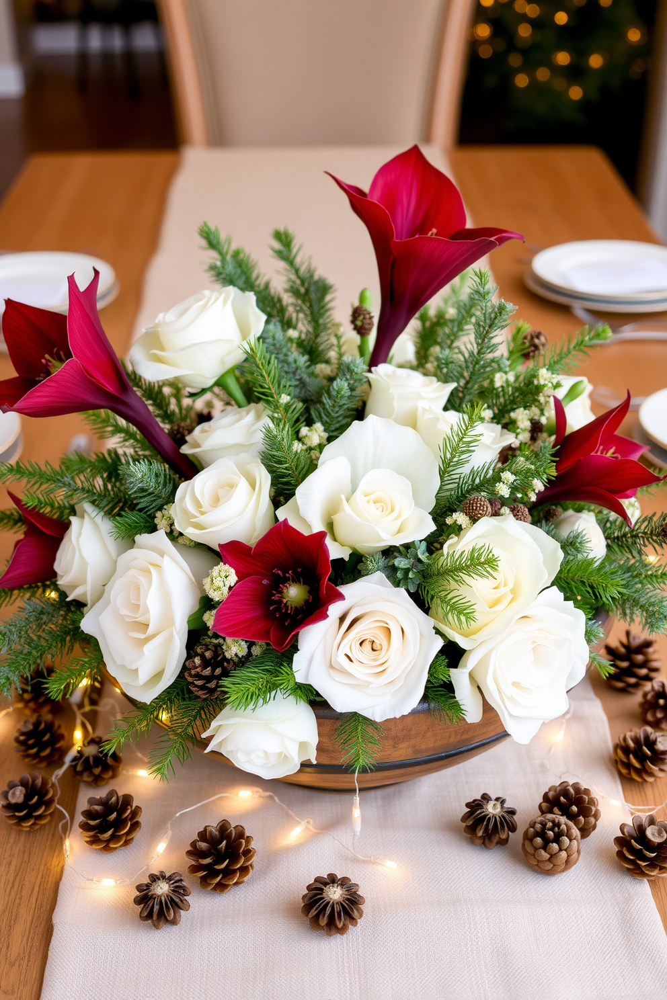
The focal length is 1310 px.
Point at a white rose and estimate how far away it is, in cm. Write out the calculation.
Location: (149, 613)
Edge pixels: (125, 691), (169, 541)
Size in the image = sqrt((169 - 125)^2 + (691 - 541)^2) = 156 px
Actual size ≈ 9.3 cm
Distance = focal length * actual size / size in the image = 1310 * 9.3 / 156 = 78.1 cm
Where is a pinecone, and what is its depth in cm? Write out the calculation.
Location: (221, 856)
Edge pixels: (207, 888), (235, 826)
Size in the image = sqrt((235 - 207)^2 + (888 - 826)^2) = 68 px
Actual size ≈ 4.2 cm
Distance = focal length * actual size / size in the image = 1310 * 4.2 / 68 = 80.9 cm
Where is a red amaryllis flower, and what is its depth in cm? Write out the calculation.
Location: (415, 238)
Edge pixels: (385, 360), (417, 146)
Size in the image = sqrt((417 - 385)^2 + (360 - 146)^2) = 216 px
Actual size ≈ 14.3 cm
Distance = focal length * actual size / size in the image = 1310 * 14.3 / 216 = 86.7 cm
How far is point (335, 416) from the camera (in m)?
0.855
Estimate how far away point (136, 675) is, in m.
0.778
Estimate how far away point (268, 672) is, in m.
0.761
